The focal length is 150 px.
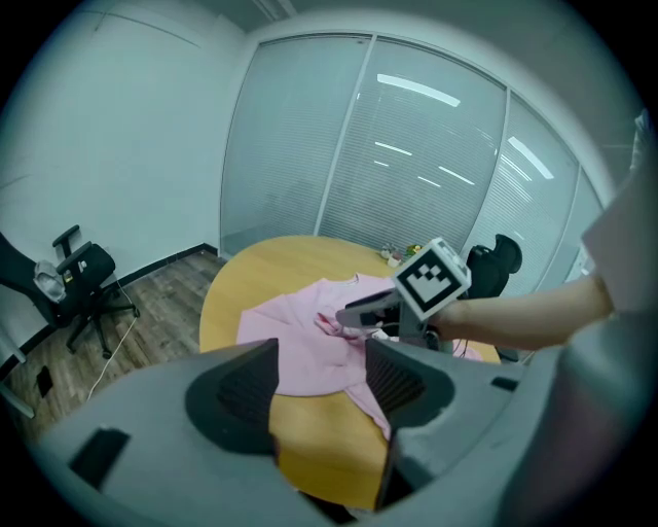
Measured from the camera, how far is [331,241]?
83.6cm

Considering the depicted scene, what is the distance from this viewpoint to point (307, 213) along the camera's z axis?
1169 millimetres

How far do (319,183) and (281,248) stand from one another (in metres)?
0.718

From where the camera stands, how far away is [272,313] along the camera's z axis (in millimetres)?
283

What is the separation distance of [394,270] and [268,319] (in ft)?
2.073

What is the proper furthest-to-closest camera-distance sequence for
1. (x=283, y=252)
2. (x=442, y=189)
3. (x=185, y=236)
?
(x=185, y=236)
(x=442, y=189)
(x=283, y=252)

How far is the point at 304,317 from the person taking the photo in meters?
0.308

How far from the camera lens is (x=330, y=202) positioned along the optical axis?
1109 millimetres

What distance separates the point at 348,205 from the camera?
1.083 metres

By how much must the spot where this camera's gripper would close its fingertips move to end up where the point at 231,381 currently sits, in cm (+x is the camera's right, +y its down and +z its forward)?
(-4.6, -0.5, -6.2)

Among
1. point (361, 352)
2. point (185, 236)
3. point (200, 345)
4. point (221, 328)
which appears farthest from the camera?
point (185, 236)

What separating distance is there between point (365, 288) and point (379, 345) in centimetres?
41.4

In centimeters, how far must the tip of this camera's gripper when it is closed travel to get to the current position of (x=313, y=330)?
18.9

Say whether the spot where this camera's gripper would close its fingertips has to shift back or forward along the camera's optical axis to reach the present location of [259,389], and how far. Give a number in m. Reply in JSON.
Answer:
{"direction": "back", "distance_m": 0.043}

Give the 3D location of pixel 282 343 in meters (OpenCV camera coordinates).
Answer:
(-0.075, 0.135, 0.238)

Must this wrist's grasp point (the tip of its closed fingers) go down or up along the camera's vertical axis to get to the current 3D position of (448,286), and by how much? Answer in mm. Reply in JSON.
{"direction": "up", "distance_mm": 29}

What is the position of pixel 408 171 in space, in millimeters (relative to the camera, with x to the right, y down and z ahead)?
(548, -614, 879)

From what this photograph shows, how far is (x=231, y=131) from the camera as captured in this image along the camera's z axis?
1041 mm

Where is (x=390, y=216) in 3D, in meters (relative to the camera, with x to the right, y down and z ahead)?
(0.450, -0.329, 1.031)

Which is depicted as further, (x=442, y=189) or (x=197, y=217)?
(x=197, y=217)

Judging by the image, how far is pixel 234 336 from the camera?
232 millimetres

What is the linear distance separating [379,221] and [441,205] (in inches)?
18.00

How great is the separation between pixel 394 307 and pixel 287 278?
31.2 cm

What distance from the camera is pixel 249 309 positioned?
287 mm

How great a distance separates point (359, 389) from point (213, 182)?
1816 millimetres

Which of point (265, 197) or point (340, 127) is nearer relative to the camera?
point (340, 127)

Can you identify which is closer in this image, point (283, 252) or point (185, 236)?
point (283, 252)
